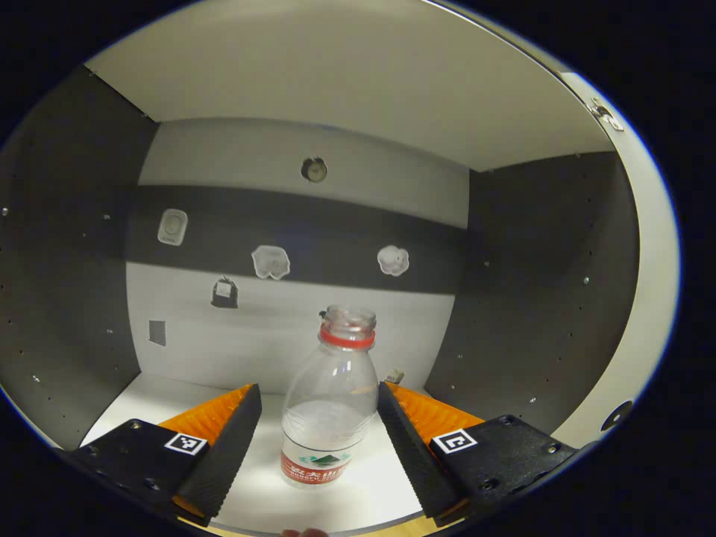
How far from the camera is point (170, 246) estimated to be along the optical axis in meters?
0.219

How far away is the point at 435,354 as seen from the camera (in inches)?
14.85

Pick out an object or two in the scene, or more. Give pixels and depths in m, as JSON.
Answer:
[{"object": "cabinet shelf", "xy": [173, 395], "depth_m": 0.213}, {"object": "upright bottle", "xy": [328, 403], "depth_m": 0.125}]

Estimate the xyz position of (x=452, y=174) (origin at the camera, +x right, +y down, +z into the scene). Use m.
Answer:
(0.151, -0.162, 0.324)

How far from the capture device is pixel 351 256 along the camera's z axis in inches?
11.62

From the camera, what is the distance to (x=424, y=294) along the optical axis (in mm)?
341

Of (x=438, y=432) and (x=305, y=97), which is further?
(x=305, y=97)

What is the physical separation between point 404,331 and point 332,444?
239mm

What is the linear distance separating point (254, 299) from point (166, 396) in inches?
8.67

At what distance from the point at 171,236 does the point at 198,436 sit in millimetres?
255

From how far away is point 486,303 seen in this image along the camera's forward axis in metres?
0.297

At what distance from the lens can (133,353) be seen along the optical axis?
205 mm

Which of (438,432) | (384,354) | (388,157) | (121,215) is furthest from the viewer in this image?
(384,354)

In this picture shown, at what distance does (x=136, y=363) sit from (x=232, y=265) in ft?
0.811

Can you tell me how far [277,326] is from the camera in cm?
28.2

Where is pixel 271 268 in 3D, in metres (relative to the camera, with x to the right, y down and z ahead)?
(-0.101, 0.000, 0.266)

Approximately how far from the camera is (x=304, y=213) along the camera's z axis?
0.878 feet

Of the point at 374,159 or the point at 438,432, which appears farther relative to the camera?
the point at 374,159
